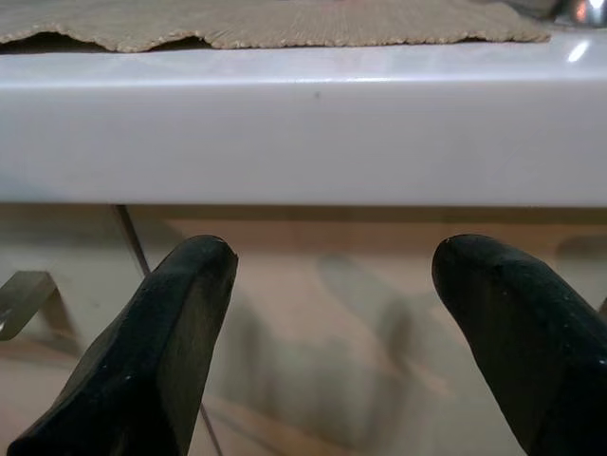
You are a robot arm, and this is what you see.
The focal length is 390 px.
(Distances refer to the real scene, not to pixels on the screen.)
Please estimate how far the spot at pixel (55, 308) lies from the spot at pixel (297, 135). The distance is about 0.147 m.
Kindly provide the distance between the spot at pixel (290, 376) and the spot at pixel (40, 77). About 0.158 m apart.
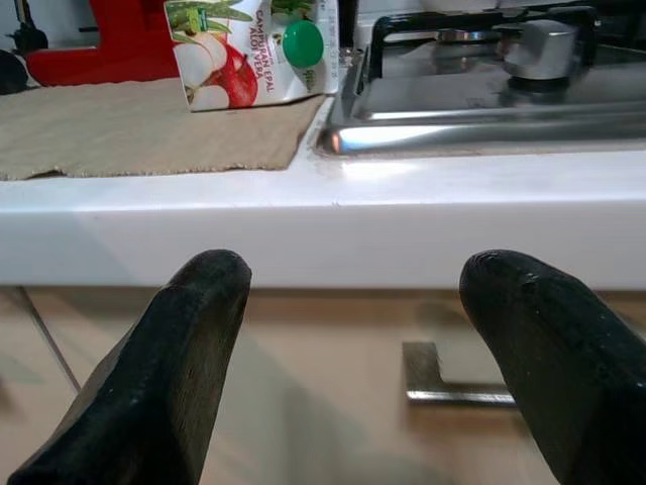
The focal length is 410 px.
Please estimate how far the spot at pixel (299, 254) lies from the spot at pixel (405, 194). The distance is about 0.043 m.
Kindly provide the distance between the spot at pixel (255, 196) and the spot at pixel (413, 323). About 0.083 m apart.
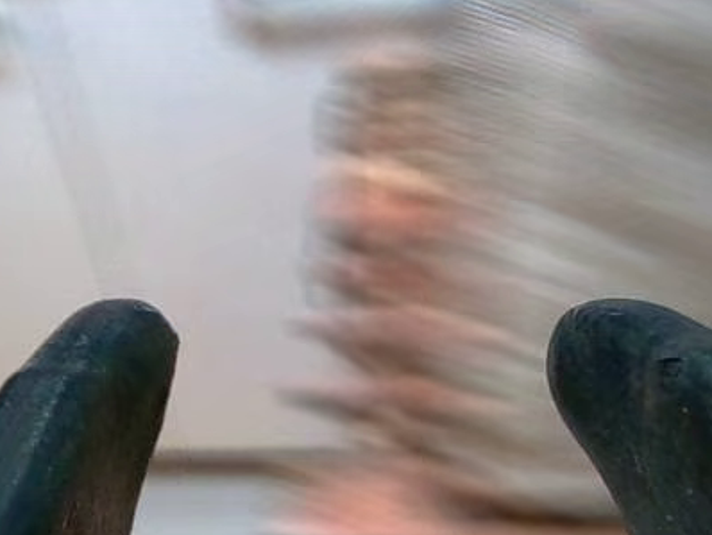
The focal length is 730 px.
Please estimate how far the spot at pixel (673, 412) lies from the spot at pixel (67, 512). The distance is about 0.060 m.
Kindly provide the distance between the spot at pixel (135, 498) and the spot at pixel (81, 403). About 0.023 m apart.
